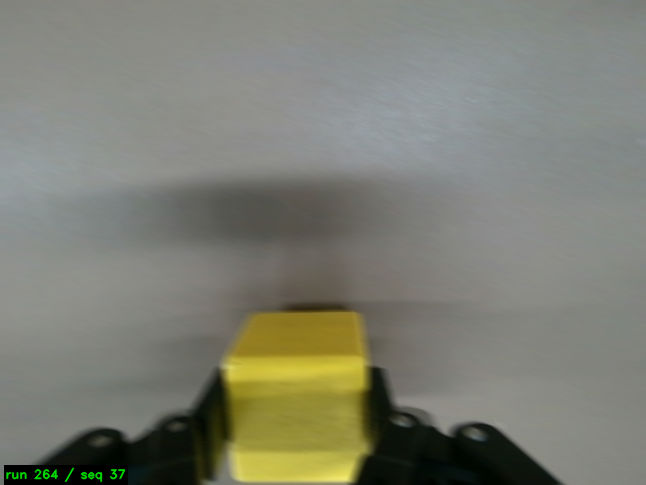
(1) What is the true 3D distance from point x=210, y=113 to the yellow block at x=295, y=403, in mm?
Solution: 131 millimeters
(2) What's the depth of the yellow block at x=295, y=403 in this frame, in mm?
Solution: 138 millimeters
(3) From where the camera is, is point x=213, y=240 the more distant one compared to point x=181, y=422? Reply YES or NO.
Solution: YES
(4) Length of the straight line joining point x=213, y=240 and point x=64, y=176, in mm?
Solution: 79 millimeters
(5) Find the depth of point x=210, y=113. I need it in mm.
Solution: 180 millimeters
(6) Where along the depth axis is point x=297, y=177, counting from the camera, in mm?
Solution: 184 millimeters
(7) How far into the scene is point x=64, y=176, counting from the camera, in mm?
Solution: 189 millimeters
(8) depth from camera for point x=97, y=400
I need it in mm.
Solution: 213 millimeters
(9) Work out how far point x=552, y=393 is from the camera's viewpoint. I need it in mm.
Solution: 200 millimeters
